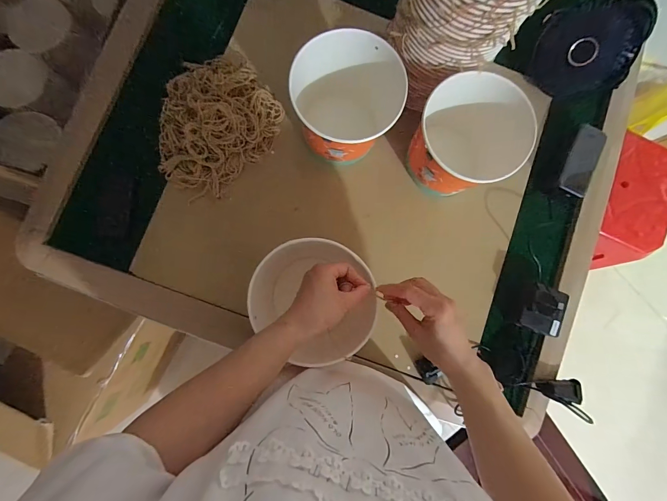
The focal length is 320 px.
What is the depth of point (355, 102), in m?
0.428
